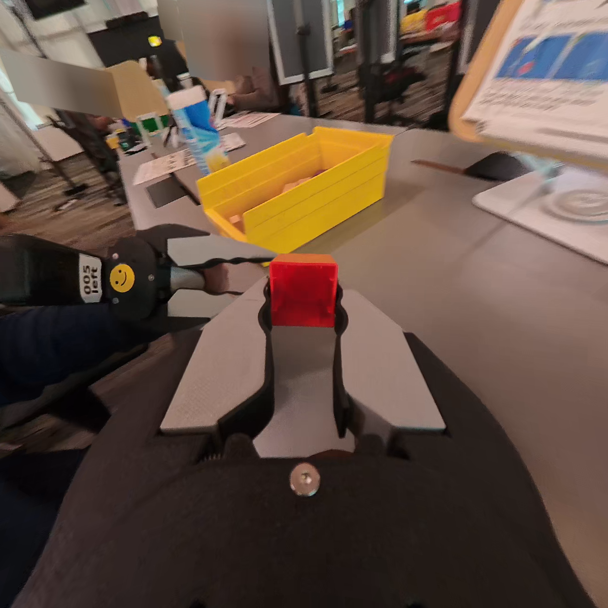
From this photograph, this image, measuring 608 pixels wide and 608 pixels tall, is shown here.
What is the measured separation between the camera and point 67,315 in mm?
326

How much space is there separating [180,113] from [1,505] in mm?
720

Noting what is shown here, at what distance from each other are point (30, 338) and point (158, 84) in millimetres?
1541

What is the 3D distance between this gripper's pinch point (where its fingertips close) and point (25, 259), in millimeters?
168

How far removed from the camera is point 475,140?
1.109 feet

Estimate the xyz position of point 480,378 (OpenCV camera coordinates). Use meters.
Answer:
(0.163, 0.069, 0.235)

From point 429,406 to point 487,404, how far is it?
0.205m

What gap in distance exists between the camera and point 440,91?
3.332 m

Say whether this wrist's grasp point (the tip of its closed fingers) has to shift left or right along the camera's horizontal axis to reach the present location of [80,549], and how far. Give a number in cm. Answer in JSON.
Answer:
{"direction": "left", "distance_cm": 3.8}

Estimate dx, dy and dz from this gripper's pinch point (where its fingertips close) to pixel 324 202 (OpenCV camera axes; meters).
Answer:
(0.032, -0.147, 0.253)

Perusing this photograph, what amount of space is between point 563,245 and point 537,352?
17.6 centimetres

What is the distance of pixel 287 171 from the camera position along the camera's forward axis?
0.549 metres

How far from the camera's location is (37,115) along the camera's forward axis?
4.586 m

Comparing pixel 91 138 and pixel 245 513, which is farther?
pixel 91 138

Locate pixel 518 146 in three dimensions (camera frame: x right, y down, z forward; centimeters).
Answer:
(24.3, -17.8, 28.9)

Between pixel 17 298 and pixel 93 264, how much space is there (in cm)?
7.3

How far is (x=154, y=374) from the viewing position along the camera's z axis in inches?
2.99

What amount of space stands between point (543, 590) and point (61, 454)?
492 mm

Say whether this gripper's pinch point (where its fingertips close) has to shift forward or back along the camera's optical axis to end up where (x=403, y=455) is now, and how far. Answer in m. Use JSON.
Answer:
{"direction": "back", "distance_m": 0.092}

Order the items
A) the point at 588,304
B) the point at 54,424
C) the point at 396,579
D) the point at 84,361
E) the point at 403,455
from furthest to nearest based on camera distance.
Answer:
the point at 54,424
the point at 84,361
the point at 588,304
the point at 403,455
the point at 396,579

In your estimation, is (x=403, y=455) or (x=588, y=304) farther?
(x=588, y=304)

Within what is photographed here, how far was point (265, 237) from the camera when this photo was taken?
38.0 cm

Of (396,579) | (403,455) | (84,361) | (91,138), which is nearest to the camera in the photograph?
(396,579)

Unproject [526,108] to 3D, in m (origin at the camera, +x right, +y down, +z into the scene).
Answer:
(0.248, -0.218, 0.285)

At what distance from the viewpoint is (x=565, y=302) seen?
0.267m

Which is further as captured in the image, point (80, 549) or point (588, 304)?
point (588, 304)

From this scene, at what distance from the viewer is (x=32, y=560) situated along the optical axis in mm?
225
